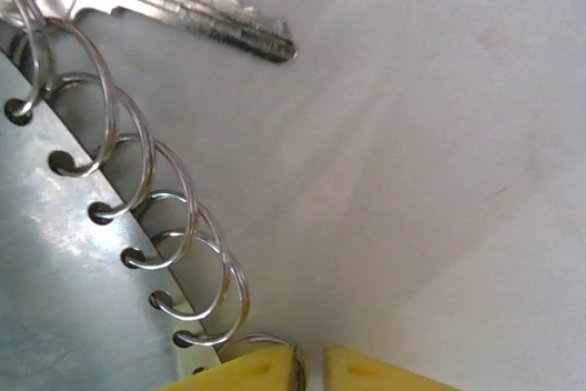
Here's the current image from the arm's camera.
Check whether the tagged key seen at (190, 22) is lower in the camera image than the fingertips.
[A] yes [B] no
B
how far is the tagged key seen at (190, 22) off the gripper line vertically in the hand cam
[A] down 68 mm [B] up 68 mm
B
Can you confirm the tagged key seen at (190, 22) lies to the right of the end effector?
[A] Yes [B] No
B
